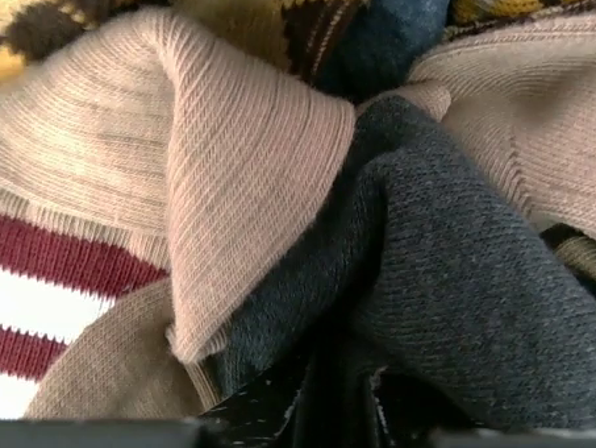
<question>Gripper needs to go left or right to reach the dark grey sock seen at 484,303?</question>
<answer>right</answer>
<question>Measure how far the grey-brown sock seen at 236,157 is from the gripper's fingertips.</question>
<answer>about 7.6 cm</answer>
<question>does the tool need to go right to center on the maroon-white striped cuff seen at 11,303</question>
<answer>no</answer>
